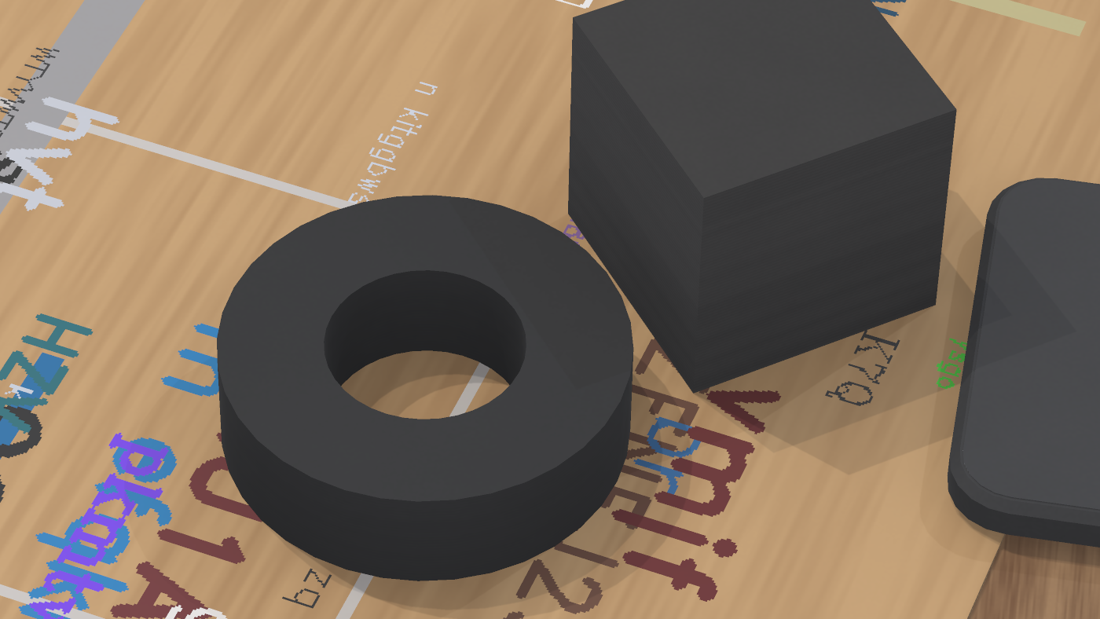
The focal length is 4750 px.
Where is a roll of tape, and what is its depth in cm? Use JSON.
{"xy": [425, 470], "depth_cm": 73.2}
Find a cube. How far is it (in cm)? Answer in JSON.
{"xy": [757, 173], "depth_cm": 74.0}
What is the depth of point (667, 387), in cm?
77.0
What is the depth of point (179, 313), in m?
0.780
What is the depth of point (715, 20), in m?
0.764
